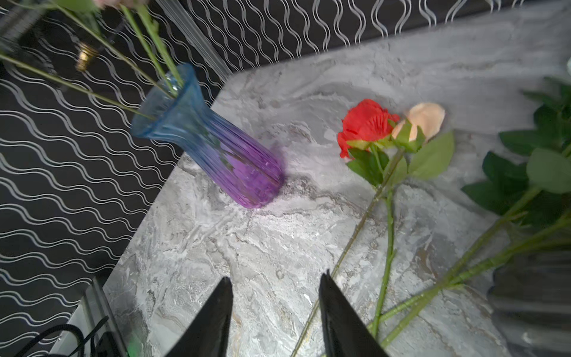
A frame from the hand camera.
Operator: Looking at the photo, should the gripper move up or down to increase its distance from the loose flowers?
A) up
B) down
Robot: B
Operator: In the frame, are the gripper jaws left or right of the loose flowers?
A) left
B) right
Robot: A
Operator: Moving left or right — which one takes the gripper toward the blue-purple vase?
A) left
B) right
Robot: A
